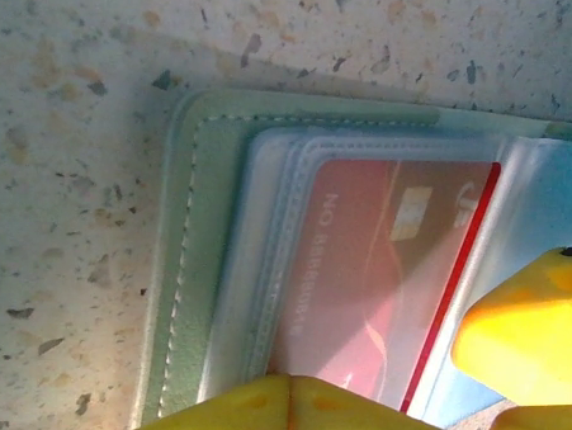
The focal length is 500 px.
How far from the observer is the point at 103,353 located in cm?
7.8

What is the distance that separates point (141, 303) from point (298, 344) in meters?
0.03

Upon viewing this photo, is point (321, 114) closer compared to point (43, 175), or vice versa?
point (43, 175)

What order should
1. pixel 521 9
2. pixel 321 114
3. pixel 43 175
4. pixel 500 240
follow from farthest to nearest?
pixel 500 240 > pixel 521 9 > pixel 321 114 > pixel 43 175

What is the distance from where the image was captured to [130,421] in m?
0.09

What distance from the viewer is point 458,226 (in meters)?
0.11

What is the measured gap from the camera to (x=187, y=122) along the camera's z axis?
0.07 meters

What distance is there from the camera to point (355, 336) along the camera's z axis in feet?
0.34

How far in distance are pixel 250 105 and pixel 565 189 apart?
0.357ft

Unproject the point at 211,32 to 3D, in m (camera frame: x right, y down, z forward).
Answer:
(-0.010, -0.025, 0.067)

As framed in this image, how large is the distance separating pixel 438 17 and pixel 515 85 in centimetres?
3.5

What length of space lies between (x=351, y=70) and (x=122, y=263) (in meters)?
0.05

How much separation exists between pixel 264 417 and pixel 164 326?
0.02 meters

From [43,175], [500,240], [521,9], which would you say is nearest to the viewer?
[43,175]

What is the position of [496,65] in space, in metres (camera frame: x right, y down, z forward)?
(0.046, -0.032, 0.107)

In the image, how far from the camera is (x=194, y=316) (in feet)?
0.27

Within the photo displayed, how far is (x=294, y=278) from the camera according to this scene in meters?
0.09

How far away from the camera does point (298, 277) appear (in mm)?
86

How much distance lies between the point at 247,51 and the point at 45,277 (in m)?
0.04

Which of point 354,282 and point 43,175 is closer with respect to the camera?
point 43,175

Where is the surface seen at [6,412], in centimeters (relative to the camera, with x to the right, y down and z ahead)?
(-4.2, 3.0, 7.3)

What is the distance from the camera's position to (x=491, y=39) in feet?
0.34
